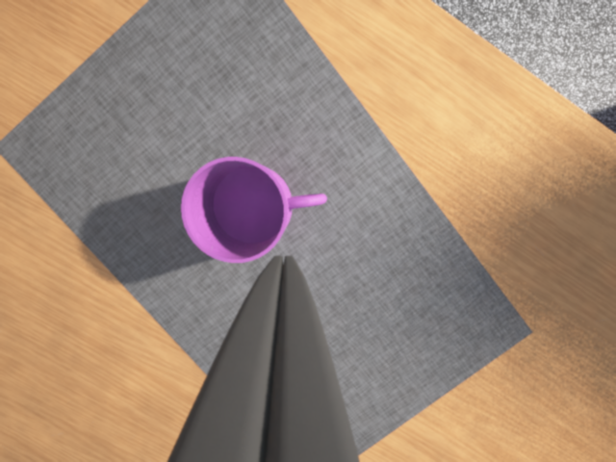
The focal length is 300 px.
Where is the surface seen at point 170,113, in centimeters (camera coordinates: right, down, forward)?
(-15.0, -12.9, 33.0)

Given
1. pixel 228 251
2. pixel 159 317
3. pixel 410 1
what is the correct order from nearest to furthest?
pixel 228 251 → pixel 410 1 → pixel 159 317

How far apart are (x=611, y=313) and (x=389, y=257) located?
0.921 feet

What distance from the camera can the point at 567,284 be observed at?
360 millimetres

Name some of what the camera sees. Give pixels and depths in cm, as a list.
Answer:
- mug (239, 209): 34.1 cm

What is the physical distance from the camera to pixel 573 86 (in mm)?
1075

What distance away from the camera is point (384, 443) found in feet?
1.276

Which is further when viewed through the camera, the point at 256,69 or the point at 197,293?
the point at 197,293

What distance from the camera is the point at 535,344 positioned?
370mm

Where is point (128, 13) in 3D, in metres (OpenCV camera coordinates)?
(-0.188, -0.228, 0.317)

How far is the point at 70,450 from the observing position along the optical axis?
389 mm

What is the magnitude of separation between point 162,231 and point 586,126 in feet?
1.611

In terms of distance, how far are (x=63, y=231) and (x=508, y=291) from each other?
0.528m

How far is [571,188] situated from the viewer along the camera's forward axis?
0.344 m

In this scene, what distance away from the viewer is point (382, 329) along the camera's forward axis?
1.202 feet

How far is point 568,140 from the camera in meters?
0.336

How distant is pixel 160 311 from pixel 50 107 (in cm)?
25.5

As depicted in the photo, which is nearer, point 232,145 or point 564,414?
point 232,145
